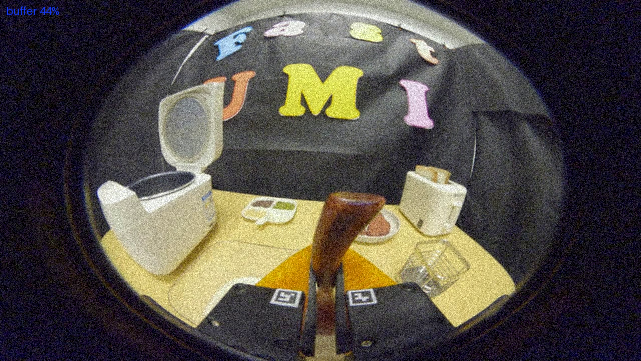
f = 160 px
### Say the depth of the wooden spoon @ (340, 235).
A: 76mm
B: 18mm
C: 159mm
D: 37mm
A

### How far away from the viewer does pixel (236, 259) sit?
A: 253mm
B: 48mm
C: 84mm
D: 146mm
A

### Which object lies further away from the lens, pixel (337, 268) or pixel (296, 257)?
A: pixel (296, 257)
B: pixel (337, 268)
A

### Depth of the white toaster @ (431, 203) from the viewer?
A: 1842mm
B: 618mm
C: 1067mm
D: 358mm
D

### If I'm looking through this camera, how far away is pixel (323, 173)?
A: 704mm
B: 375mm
A

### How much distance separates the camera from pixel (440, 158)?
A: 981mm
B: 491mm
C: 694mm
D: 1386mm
C

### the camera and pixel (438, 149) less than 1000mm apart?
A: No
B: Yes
B

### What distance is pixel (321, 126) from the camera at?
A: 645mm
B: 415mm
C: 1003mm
A

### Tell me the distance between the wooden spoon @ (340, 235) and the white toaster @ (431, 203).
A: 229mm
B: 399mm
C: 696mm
B

